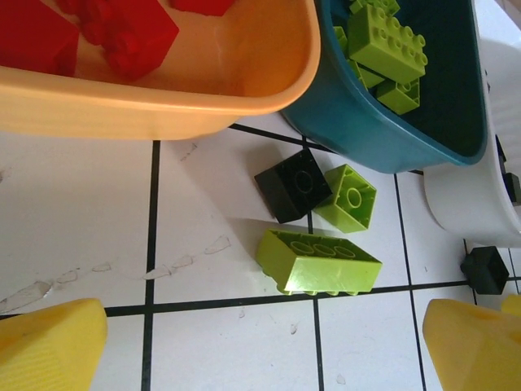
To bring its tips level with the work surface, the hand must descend 7.2cm.
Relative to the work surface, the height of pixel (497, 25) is 5.5cm.
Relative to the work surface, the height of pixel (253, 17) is 3.1cm.
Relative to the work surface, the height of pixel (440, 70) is 4.0cm.
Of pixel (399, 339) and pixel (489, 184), pixel (399, 339) is lower.
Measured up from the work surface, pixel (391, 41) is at 4.8cm.
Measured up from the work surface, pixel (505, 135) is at 2.4cm.
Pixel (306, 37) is 6.3cm above the work surface.
